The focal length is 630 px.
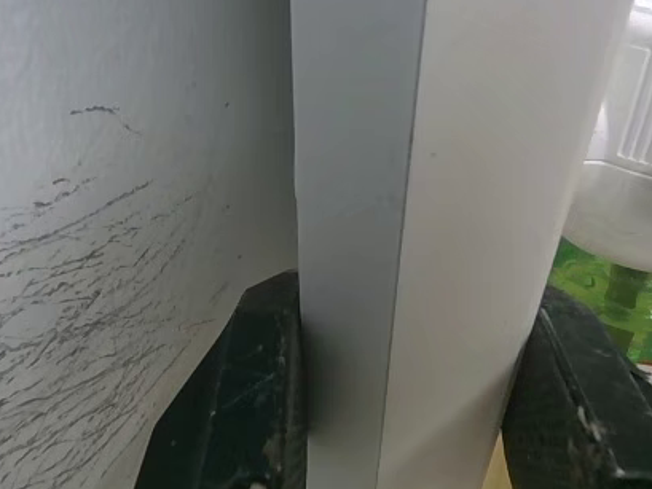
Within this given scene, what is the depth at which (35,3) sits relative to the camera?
0.216 ft

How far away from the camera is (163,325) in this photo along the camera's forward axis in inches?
4.31

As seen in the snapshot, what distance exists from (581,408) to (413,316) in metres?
0.019

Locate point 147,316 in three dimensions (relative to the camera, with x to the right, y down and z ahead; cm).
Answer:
(-2.9, 1.2, 10.4)

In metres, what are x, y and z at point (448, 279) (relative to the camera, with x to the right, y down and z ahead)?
(0.013, 0.004, 0.067)

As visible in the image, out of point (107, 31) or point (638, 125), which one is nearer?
point (107, 31)

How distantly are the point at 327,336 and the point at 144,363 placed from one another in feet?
0.155

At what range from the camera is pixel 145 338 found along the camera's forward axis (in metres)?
0.106

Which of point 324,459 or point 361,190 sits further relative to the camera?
point 324,459

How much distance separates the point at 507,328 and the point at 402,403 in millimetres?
16

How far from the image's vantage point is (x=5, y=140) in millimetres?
69

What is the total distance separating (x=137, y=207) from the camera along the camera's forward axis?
0.092 metres

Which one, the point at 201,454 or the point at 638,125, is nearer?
the point at 201,454

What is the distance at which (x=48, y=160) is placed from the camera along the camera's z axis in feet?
0.245

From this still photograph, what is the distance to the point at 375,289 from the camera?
0.224 ft

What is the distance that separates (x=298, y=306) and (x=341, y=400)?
0.043ft

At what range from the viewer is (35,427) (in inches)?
3.51
